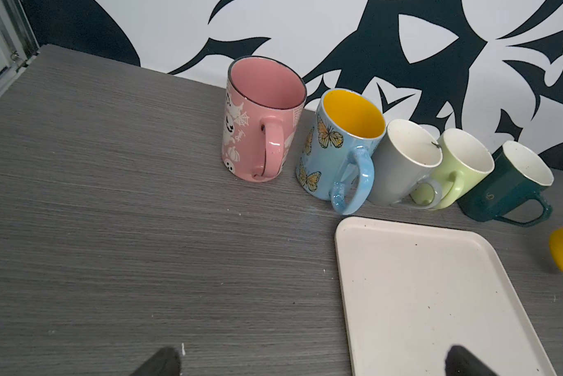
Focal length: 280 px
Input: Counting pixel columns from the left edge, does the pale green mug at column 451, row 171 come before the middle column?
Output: No
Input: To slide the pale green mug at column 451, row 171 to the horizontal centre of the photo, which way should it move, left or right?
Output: Left
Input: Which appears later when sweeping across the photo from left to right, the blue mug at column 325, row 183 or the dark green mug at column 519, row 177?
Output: The dark green mug
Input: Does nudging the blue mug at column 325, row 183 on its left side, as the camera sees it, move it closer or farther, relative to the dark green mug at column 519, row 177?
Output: Closer
